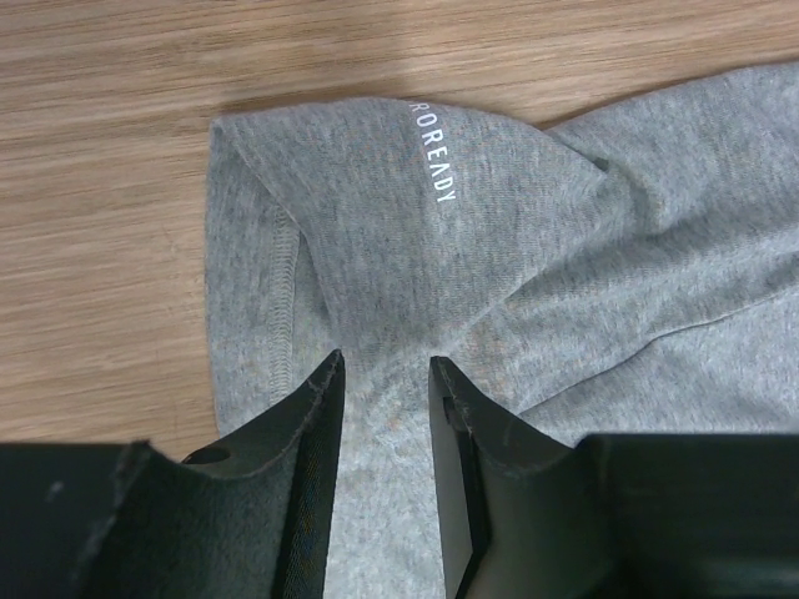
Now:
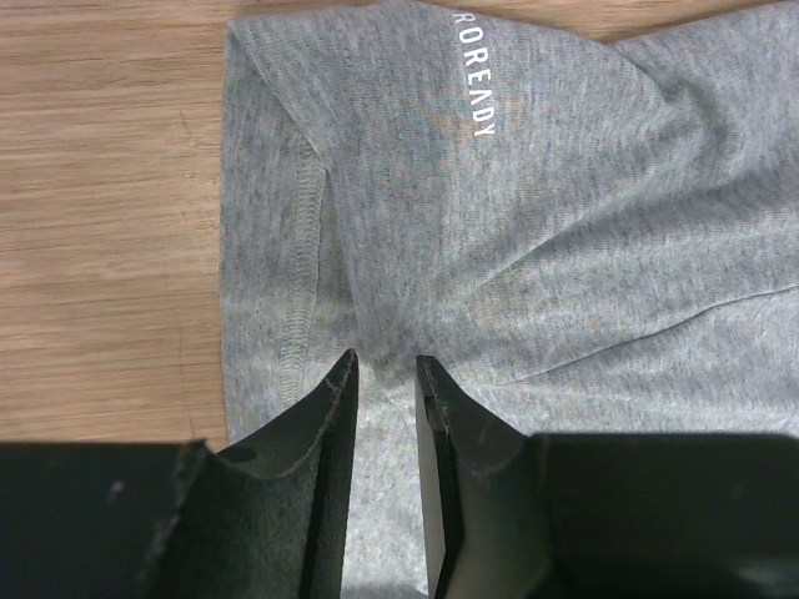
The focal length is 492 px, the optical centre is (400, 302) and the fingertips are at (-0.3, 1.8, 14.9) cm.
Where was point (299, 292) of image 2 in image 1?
[276, 340]
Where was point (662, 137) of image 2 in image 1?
[599, 195]
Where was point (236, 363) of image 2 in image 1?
[230, 419]
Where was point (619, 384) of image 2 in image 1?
[589, 420]
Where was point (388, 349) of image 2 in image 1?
[373, 388]
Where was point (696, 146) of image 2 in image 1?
[628, 200]
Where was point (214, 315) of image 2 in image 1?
[204, 391]
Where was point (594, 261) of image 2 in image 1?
[550, 305]
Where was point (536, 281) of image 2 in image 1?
[504, 328]
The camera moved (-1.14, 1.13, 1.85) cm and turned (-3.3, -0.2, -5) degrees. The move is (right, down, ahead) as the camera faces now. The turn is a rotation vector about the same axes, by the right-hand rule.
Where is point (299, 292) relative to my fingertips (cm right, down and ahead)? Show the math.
In image 1: (276, 340)
Lens distortion: small
With the camera's turn undone = (276, 340) rotated by (3.3, 0.2, 5) degrees = (276, 301)
Disparity in x = 276 - 299 = -23 px
Pixels from centre = 276 - 400 = -124 px
Depth = (focal length * move right - pixels from centre * move ahead) / disparity = (492 * (-1.14) - (-124) * 1.85) / (-23) = (-560.88 - (-229.4)) / (-23) = -331.48 / (-23) = 14.4 cm
Right of the camera = (x - centre x) * depth / focal length = (299 - 400) * 14.4 / 492 = -3.0 cm
Down from the camera = (y - centre y) * depth / focal length = (292 - 302) * 14.4 / 492 = -0.3 cm
From the fingertips = (right, down, depth) - fingertips = (-3.0, -0.3, 14.4) - (-0.3, 1.8, 14.9) = (-2.7, -2.1, -0.5) cm
Between the fingers? maybe
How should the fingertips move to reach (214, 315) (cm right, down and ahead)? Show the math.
In image 1: (204, 391)
Lens distortion: small
With the camera's turn undone = (204, 391) rotated by (3.3, 0.2, 5) degrees = (202, 345)
Disparity in y = 345 - 315 = 30 px
Pixels from centre = 345 - 302 = 43 px
Depth = (focal length * move down - pixels from centre * move ahead) / disparity = (492 * 1.13 - 43 * 1.85) / 30 = (555.96 - 79.55) / 30 = 476.41 / 30 = 15.9 cm
Right of the camera = (x - centre x) * depth / focal length = (214 - 400) * 15.9 / 492 = -6.0 cm
Down from the camera = (y - centre y) * depth / focal length = (315 - 302) * 15.9 / 492 = 0.4 cm
From the fingertips = (right, down, depth) - fingertips = (-6.0, 0.4, 15.9) - (-0.3, 1.8, 14.9) = (-5.7, -1.4, 1.0) cm
Between the fingers? no
